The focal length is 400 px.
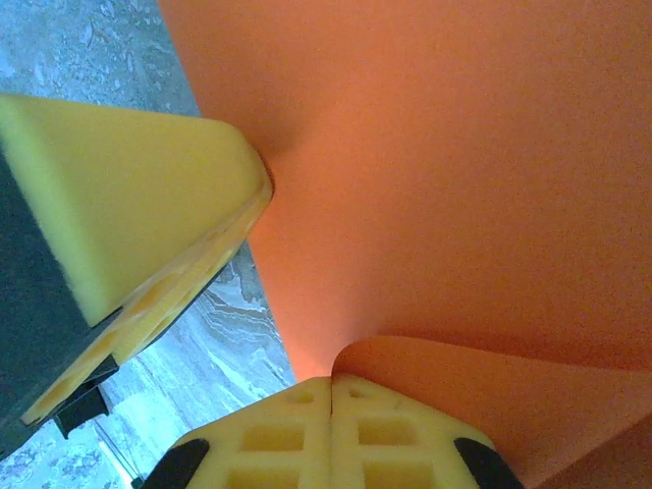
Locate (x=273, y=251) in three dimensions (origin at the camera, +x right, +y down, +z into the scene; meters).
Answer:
(-0.014, 0.002, 0.105)

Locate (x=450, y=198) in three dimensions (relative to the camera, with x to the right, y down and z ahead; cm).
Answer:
(2.0, -0.8, 6.5)

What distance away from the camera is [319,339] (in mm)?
104

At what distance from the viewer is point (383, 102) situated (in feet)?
0.221

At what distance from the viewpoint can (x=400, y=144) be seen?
0.068 metres

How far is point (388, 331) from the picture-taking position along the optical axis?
0.278 feet

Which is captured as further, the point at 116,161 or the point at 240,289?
the point at 240,289

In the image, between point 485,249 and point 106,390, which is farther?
point 106,390

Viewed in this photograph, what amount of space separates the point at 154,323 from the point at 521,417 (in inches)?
3.24

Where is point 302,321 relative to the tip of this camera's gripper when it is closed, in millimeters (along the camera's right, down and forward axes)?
(-8, -15, 13)

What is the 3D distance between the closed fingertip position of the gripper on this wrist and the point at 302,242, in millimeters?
37

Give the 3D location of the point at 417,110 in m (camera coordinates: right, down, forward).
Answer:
(0.014, -0.022, 0.064)

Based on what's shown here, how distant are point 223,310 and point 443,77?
0.107 m

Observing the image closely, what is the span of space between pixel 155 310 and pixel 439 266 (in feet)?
0.203

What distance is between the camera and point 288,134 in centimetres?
8.6

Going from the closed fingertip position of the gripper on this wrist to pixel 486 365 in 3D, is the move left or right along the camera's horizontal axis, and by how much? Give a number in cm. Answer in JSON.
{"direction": "right", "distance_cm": 2.6}

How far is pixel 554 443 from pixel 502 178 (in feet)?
0.139

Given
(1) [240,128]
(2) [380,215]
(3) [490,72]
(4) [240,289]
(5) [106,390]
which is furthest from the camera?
(5) [106,390]

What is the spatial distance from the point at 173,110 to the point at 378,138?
0.246 feet

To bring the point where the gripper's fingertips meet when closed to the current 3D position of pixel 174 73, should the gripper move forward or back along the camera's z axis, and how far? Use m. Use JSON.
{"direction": "forward", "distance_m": 0.017}

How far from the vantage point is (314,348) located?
10.7 cm

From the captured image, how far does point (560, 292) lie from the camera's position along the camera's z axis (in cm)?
5.7

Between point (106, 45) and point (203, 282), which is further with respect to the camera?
point (106, 45)

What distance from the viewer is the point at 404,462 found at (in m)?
0.058

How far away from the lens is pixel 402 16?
6.0 cm

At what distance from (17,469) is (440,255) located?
0.704m

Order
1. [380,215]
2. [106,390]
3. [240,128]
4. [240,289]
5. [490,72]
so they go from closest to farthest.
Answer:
[490,72], [380,215], [240,128], [240,289], [106,390]
